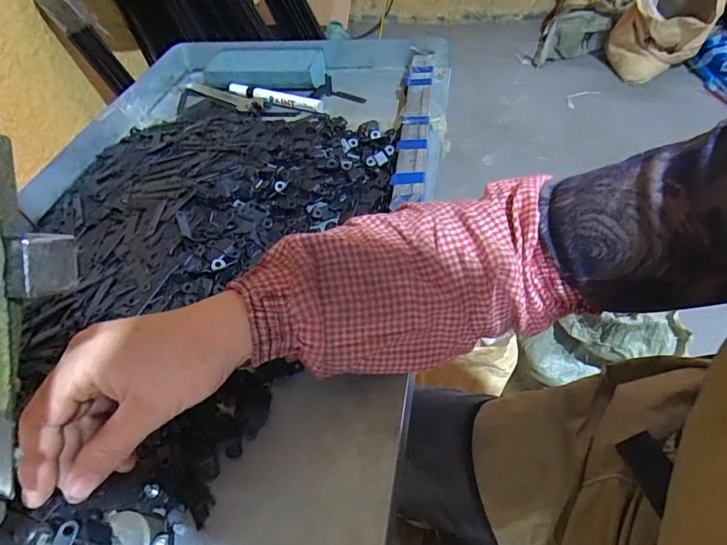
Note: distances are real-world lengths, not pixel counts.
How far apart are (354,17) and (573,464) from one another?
2.539 meters

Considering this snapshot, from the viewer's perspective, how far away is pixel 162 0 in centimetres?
130.9

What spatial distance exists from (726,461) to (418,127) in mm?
397

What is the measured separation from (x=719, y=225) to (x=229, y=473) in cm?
32.9

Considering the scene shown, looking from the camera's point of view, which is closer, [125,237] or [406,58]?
[125,237]

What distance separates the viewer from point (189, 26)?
4.691ft

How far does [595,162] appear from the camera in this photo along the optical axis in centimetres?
180.4

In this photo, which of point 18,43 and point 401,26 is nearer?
point 18,43

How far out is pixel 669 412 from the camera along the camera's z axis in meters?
0.398

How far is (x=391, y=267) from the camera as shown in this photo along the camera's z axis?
0.290 meters

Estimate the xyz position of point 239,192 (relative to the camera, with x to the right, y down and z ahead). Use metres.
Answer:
(-0.123, -0.080, 0.461)

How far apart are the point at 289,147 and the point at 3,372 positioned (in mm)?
390

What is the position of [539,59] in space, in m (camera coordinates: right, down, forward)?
(0.872, -1.051, 2.133)

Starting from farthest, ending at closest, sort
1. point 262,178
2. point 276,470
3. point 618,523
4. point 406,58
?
point 406,58 > point 262,178 > point 618,523 > point 276,470

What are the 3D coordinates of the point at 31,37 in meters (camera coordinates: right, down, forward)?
(-0.851, -0.607, 1.237)

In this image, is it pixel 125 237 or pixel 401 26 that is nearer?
pixel 125 237

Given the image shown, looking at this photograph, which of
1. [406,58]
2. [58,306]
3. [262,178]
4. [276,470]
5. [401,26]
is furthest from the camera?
[401,26]

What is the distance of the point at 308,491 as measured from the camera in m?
0.285

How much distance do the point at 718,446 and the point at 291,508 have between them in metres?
0.237

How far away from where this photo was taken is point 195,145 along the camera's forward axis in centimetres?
53.8

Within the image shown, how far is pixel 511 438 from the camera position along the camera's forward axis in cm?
45.2

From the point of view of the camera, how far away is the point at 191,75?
67.9 cm

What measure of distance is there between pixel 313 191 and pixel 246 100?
22.9 centimetres
